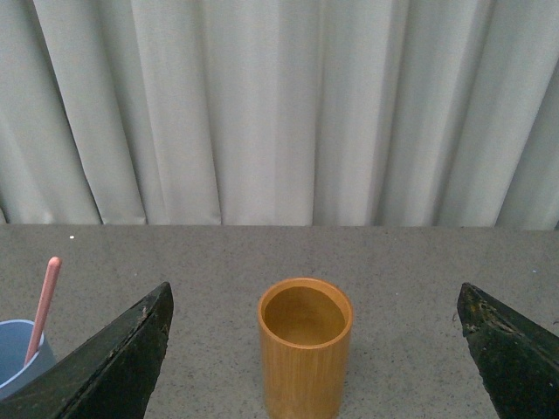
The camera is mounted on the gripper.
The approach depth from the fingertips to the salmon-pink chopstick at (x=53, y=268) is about 10.9cm.
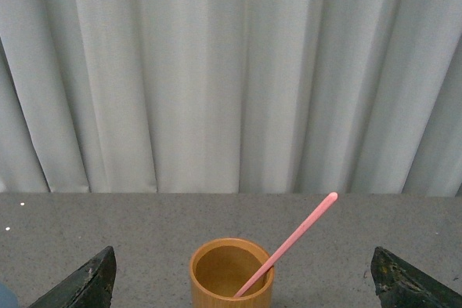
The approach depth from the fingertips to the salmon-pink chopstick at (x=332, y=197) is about 9.7cm.
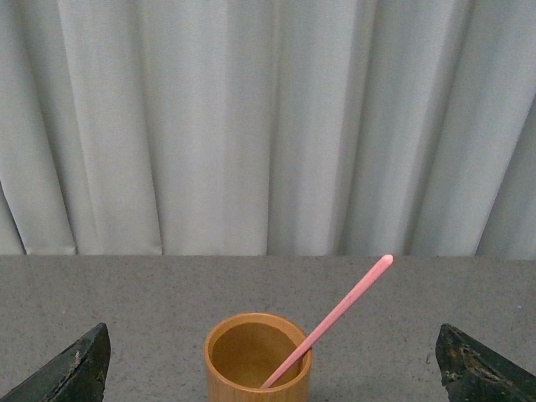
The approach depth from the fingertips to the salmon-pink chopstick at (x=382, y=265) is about 10.4cm.
